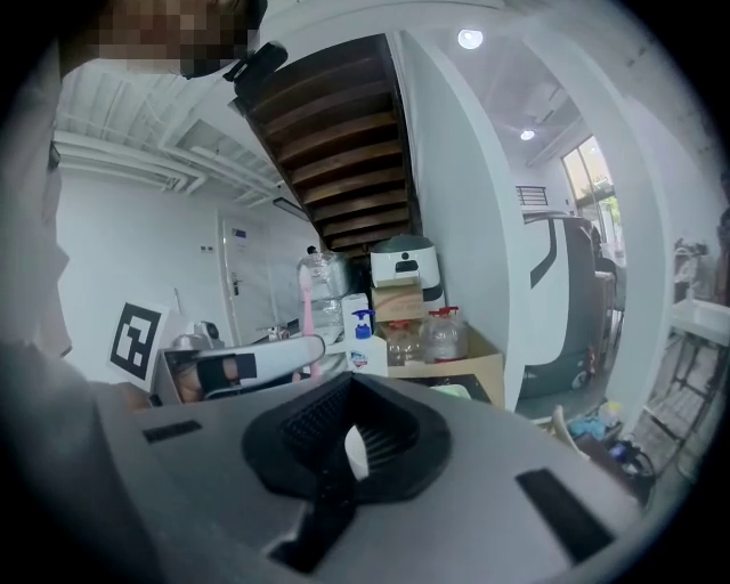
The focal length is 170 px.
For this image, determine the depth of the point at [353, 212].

Somewhere near 1.99 m.

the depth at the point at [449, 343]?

Depth: 0.85 m.

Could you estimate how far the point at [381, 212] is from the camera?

Roughly 2.05 m.

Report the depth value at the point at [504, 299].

Roughly 0.51 m from the viewpoint.

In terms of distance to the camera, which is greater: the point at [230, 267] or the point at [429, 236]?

That's the point at [230, 267].

